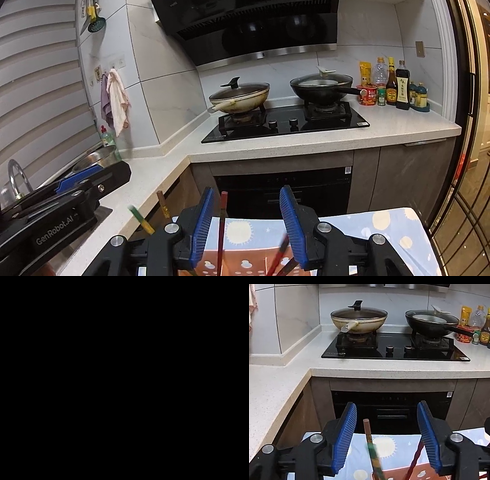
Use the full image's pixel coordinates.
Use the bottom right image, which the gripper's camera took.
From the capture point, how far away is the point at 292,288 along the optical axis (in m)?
0.696

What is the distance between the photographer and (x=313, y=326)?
3.502 ft

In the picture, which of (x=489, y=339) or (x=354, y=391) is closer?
(x=354, y=391)

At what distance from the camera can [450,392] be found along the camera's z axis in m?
0.772

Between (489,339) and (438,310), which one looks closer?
(438,310)

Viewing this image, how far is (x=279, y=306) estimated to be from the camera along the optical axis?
2.029ft

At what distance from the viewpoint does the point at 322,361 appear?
0.770 metres

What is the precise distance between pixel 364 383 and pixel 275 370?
0.406m

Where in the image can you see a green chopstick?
[373,456]

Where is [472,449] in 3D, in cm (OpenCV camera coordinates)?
(4.9, 3.5, 6.9)

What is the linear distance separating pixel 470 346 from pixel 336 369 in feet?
2.837

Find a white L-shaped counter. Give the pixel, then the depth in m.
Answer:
(268, 391), 0.551 m

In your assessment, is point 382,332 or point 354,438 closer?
point 354,438

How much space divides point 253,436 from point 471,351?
1138 millimetres

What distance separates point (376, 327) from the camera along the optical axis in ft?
2.858

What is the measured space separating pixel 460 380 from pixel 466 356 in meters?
0.167

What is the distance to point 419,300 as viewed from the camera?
42.08 inches

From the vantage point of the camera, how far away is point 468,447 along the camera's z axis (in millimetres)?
71

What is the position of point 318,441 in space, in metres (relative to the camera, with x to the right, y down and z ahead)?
(-0.027, 0.032, 0.084)
